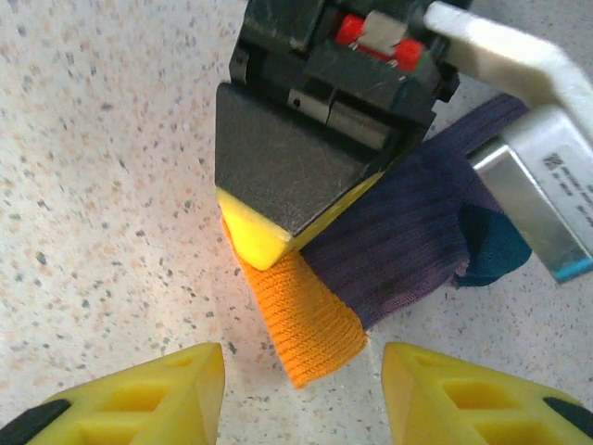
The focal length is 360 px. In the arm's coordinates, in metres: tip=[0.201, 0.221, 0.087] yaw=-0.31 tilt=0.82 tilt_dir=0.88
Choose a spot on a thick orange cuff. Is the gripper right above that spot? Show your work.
Thick orange cuff: pixel (318, 334)
Going straight down, the gripper lands at: (238, 350)
Error right in the image ≈ 0.025 m
Error up in the image ≈ 0.006 m
Image right, in the arm's axes = (cos(yaw), sin(yaw)) = (cos(-0.31), sin(-0.31)) = (0.952, -0.305)
Image up, in the arm's axes = (-sin(yaw), cos(yaw)) = (0.305, 0.952)
Move = error right × image right + error up × image up = 0.025 × (0.952, -0.305) + 0.006 × (0.305, 0.952) = (0.026, -0.002) m
Goal = tip + move = (0.201, 0.221) + (0.026, -0.002) = (0.227, 0.219) m
Length of the move = √(0.026² + (-0.002)²) = 0.026 m
Lined up (within 0.02 m)? 0.026 ≥ 0.02, so no
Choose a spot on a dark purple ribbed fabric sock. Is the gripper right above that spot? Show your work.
Dark purple ribbed fabric sock: pixel (396, 245)
Going straight down, the gripper lands at: (238, 350)
Error right in the image ≈ 0.078 m
Error up in the image ≈ 0.051 m
Image right, in the arm's axes = (cos(yaw), sin(yaw)) = (cos(-0.31), sin(-0.31)) = (0.952, -0.305)
Image up, in the arm's axes = (-sin(yaw), cos(yaw)) = (0.305, 0.952)
Move = error right × image right + error up × image up = 0.078 × (0.952, -0.305) + 0.051 × (0.305, 0.952) = (0.090, 0.025) m
Goal = tip + move = (0.201, 0.221) + (0.090, 0.025) = (0.291, 0.246) m
Length of the move = √(0.090² + 0.025²) = 0.093 m
Lined up (within 0.02 m)? 0.093 ≥ 0.02, so no
